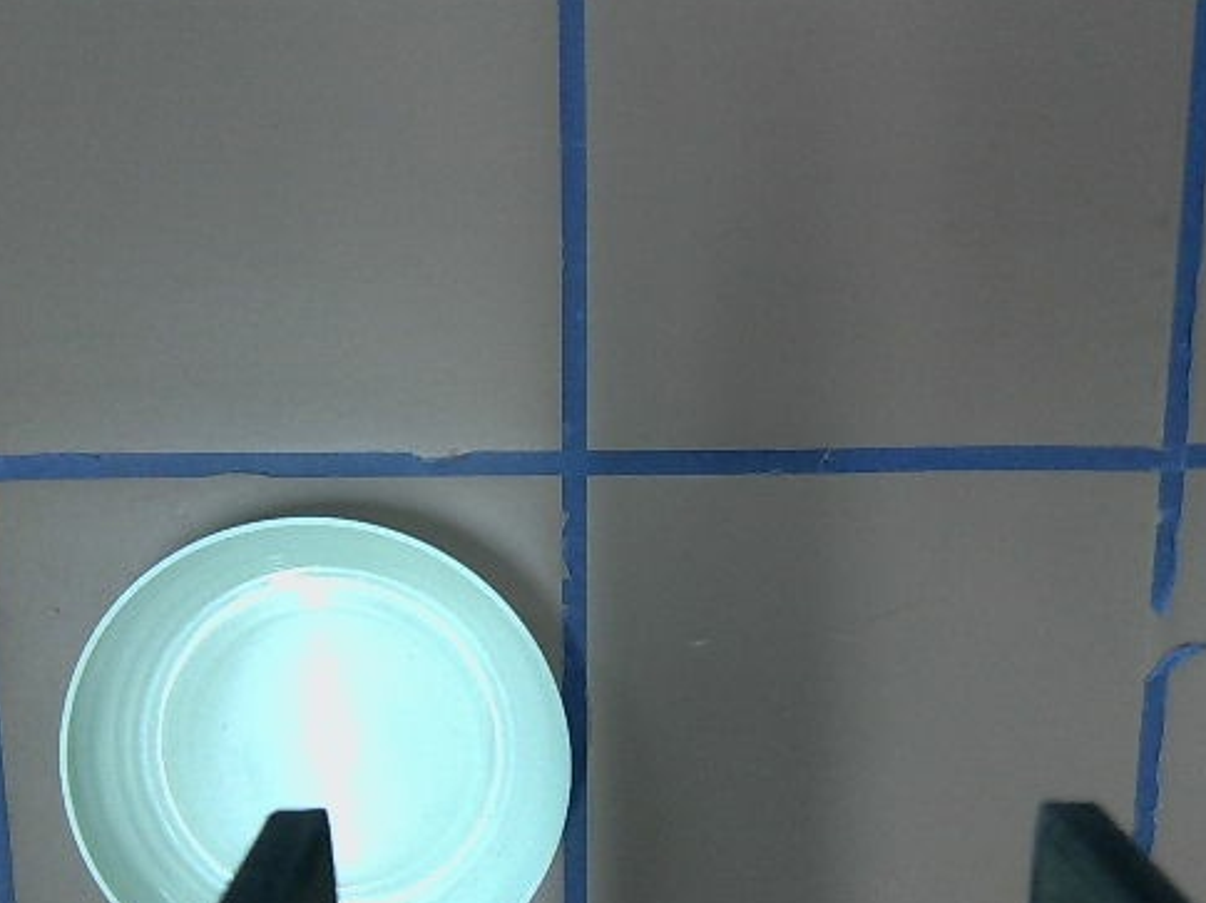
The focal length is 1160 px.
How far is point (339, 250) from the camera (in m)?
0.446
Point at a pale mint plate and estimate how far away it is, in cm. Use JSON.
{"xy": [317, 752], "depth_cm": 47.0}
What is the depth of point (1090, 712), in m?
0.479
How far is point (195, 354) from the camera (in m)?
0.451
